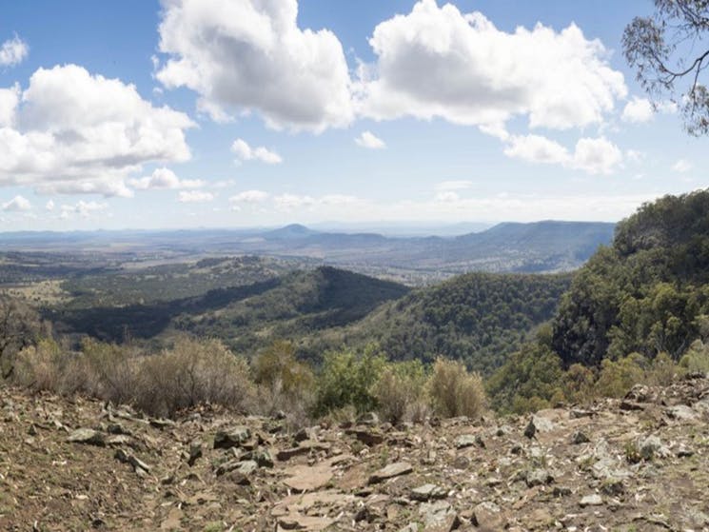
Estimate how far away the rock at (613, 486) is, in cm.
657.8
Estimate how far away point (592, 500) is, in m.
6.250
